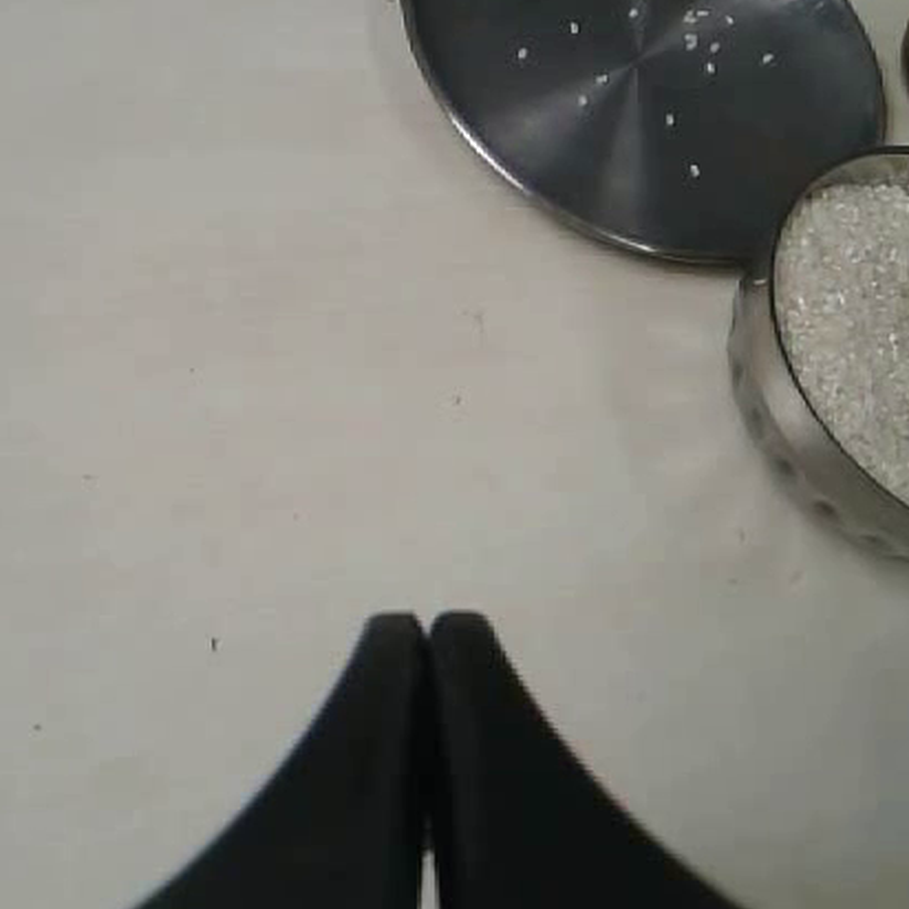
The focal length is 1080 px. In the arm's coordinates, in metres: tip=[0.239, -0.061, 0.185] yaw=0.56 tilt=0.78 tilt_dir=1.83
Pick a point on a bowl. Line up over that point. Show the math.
Bowl: pixel (815, 482)
Spot straight below the gripper: (214, 779)
Offset right in the image ≈ 0.167 m
Offset up in the image ≈ 0.085 m
Image right, in the arm's axes = (cos(yaw), sin(yaw)) = (cos(0.56), sin(0.56)) = (0.847, 0.531)
Image up, in the arm's axes = (-sin(yaw), cos(yaw)) = (-0.531, 0.847)
Move = offset right × image right + offset up × image up = 0.167 × (0.847, 0.531) + 0.085 × (-0.531, 0.847) = (0.096, 0.161) m
Goal = tip + move = (0.239, -0.061) + (0.096, 0.161) = (0.335, 0.100) m
Distance to move = √(0.096² + 0.161²) = 0.187 m
Lined up before moving (within 0.02 m)? 0.187 ≥ 0.02, so no
